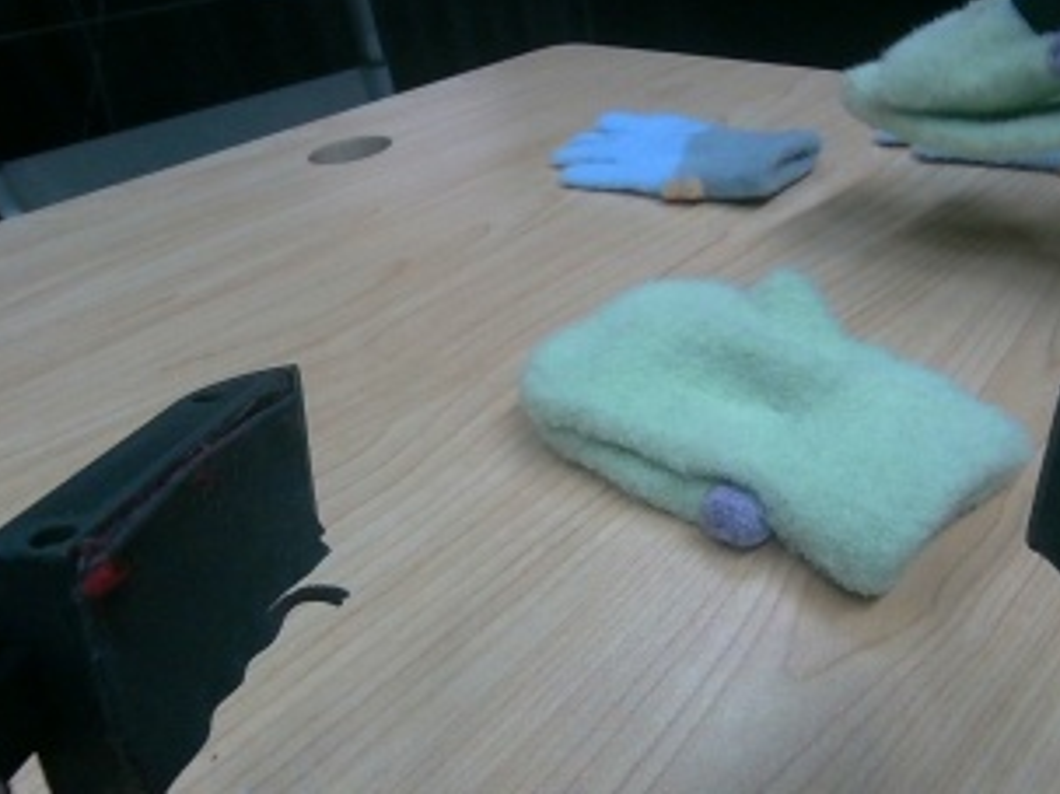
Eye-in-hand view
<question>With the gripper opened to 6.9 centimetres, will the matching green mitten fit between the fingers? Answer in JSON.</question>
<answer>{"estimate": false}</answer>
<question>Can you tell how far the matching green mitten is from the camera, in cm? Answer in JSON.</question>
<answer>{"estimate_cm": 17.7}</answer>
